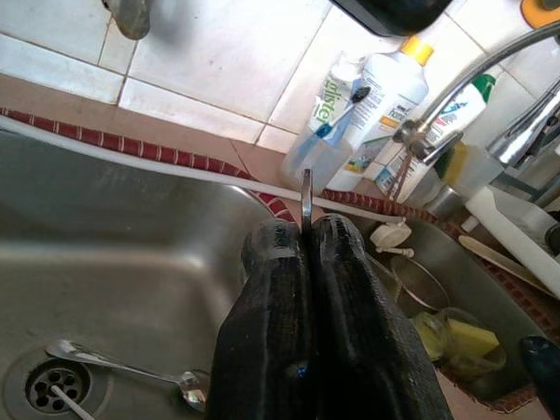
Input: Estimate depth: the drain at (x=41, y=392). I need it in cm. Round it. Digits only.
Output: 31
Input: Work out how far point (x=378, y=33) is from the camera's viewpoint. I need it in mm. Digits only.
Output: 483
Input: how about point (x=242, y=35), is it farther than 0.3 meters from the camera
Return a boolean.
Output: true
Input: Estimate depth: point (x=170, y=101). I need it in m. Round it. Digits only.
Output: 0.43
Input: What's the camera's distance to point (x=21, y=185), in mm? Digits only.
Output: 330
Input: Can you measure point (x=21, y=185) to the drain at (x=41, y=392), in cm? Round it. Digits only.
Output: 18
